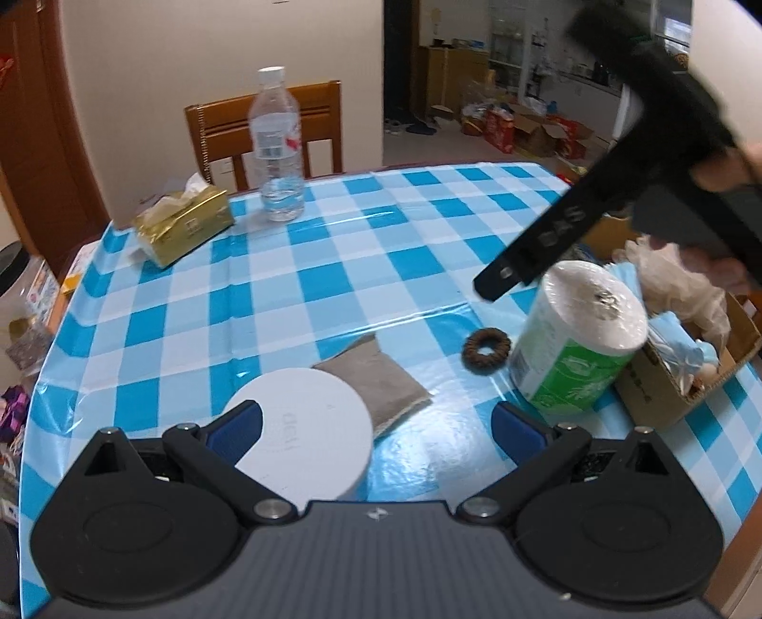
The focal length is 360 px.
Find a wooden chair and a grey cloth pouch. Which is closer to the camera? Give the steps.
Wooden chair: at (224, 127), depth ≈ 71.6 cm
Grey cloth pouch: at (376, 381), depth ≈ 29.1 cm
Compare the depths: 29.1 < 71.6
Answer: grey cloth pouch
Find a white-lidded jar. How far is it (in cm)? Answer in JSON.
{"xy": [305, 429], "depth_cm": 20.3}
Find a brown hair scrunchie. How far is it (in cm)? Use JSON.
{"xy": [486, 351], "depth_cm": 32.9}
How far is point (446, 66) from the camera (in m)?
2.91
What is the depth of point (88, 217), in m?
1.50
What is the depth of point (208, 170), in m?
0.75
